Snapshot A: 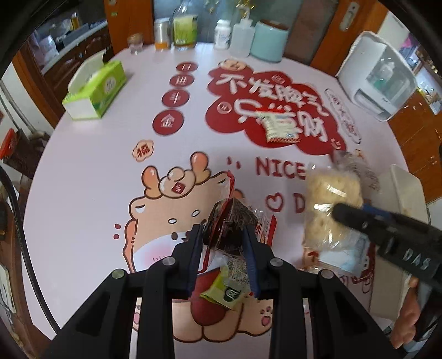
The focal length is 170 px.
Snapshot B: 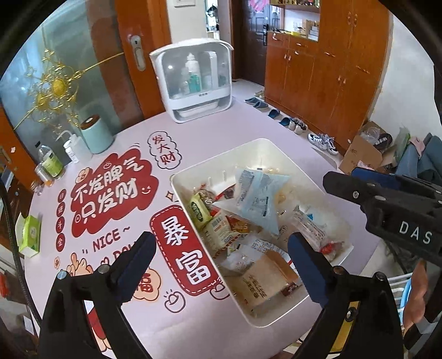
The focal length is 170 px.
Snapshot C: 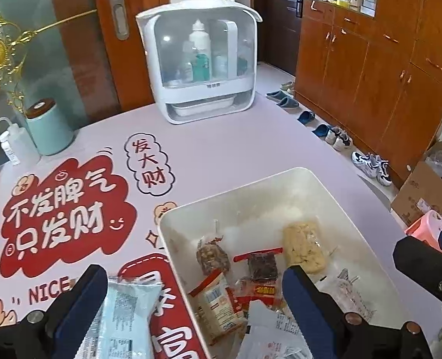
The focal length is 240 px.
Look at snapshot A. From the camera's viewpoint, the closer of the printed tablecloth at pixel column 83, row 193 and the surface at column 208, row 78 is the printed tablecloth at pixel column 83, row 193.
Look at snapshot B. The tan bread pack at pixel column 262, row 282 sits 22 cm from the camera.
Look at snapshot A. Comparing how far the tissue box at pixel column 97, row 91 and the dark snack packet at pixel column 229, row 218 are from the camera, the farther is the tissue box.
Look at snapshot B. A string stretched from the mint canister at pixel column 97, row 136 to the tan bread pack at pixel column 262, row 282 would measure 68 cm.
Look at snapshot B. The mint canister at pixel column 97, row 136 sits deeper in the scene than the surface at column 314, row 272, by 42 cm.
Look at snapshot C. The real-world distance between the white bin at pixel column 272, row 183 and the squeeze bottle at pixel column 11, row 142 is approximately 62 cm.
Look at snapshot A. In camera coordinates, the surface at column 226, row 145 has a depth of 26 cm.
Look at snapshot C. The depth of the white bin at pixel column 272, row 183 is 36 cm.
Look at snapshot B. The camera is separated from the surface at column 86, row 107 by 48 cm.
